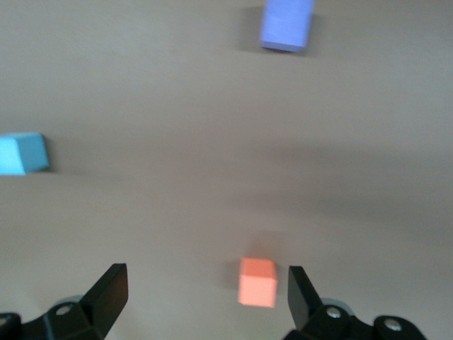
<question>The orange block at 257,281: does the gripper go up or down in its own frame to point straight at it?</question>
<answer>down</answer>
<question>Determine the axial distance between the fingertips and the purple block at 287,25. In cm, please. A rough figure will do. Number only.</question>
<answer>24</answer>
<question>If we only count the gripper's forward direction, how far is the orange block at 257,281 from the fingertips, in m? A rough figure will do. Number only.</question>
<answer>0.32</answer>
